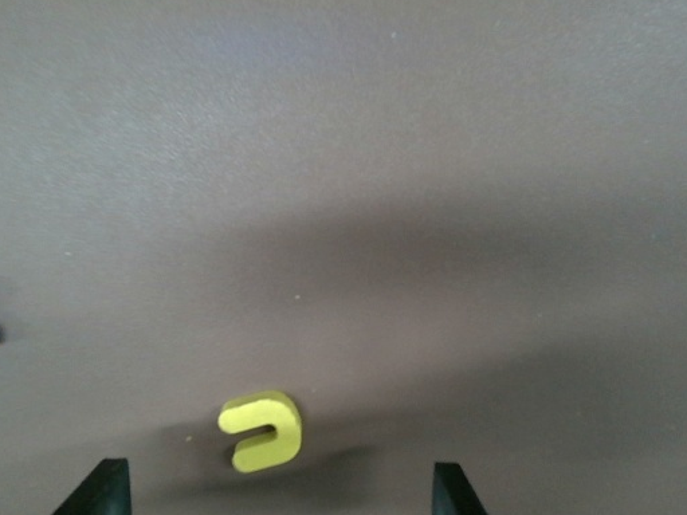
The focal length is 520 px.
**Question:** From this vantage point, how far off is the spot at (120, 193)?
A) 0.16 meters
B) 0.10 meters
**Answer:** A) 0.16 meters

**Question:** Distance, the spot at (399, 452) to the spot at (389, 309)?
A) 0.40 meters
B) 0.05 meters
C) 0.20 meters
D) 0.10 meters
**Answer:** B) 0.05 meters

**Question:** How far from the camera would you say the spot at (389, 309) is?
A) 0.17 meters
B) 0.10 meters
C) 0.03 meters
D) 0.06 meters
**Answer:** A) 0.17 meters

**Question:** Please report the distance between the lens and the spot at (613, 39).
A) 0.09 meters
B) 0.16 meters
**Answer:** B) 0.16 meters

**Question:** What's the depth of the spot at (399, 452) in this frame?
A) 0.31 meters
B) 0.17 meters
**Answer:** B) 0.17 meters

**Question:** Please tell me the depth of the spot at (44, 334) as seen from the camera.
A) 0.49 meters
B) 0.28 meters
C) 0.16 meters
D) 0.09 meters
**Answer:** C) 0.16 meters

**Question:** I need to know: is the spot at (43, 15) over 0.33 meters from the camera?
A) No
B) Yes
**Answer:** A) No

